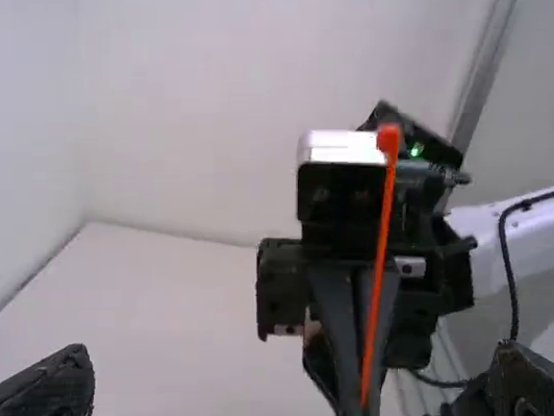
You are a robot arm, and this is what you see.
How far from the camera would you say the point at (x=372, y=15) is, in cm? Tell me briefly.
The depth of the point at (x=372, y=15) is 76.8 centimetres.
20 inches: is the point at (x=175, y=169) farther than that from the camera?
yep
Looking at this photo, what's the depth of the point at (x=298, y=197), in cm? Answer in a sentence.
The point at (x=298, y=197) appears at a camera distance of 19.1 centimetres.
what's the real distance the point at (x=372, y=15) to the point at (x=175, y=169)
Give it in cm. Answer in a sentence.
In the real scene, the point at (x=372, y=15) and the point at (x=175, y=169) are separated by 51.4 centimetres, point to point.
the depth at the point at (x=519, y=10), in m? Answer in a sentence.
Measured from the camera, the point at (x=519, y=10) is 0.731 metres away.
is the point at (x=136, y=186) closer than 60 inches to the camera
yep
